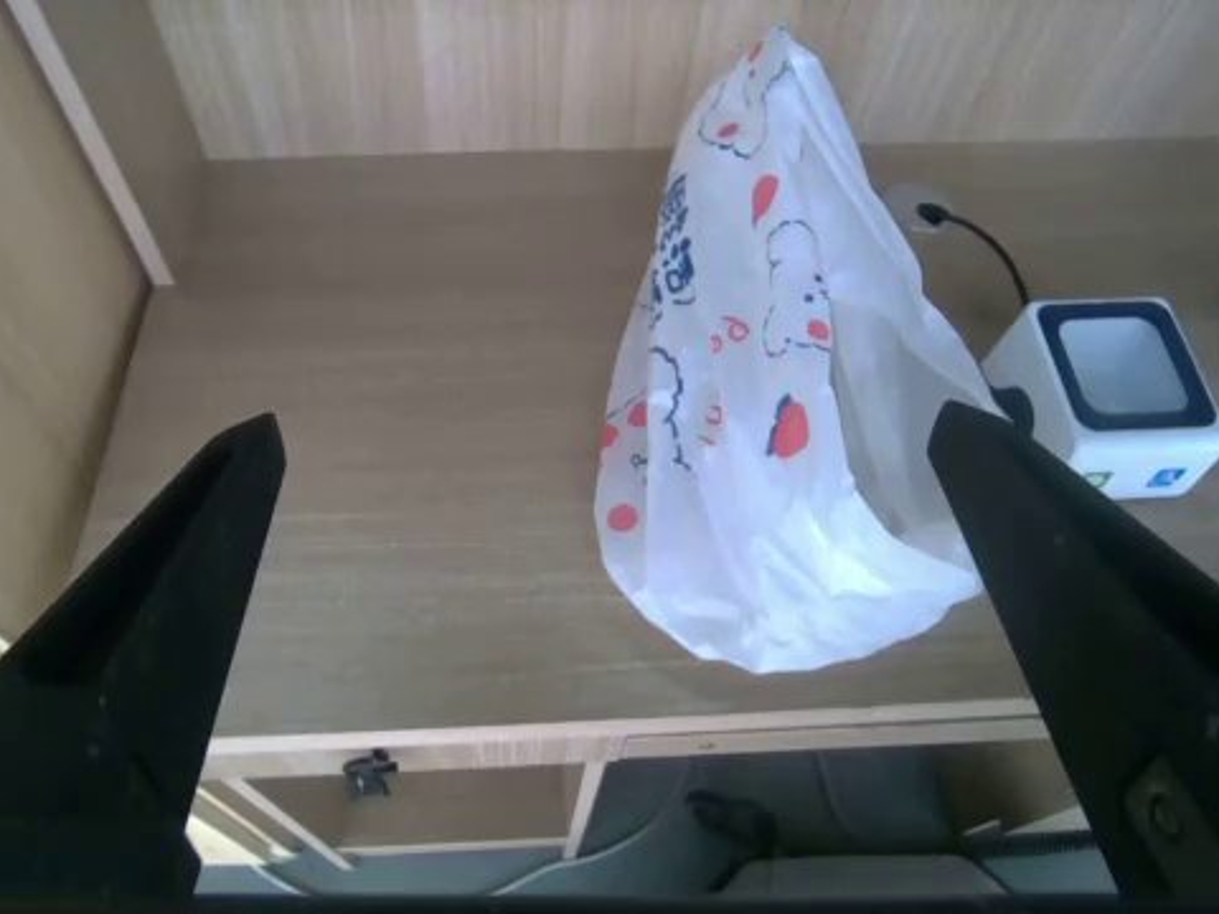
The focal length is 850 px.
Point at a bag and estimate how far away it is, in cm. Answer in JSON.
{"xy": [780, 379], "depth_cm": 39.0}
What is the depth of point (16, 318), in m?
0.466
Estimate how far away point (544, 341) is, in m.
0.582
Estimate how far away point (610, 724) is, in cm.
43.9
